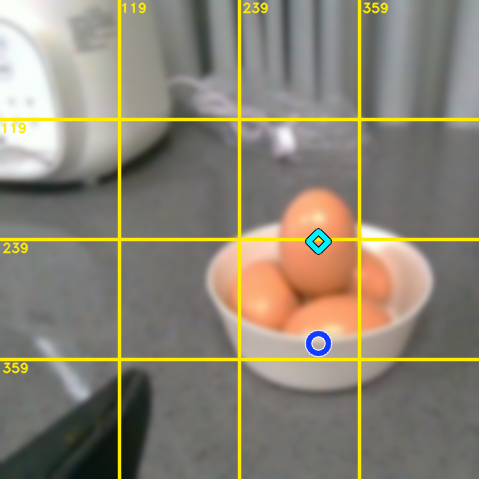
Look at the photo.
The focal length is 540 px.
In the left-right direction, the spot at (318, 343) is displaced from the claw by 0.007 meters to the left.
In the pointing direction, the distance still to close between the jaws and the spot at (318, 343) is 0.115 meters.
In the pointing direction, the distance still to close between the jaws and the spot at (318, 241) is 0.163 meters.
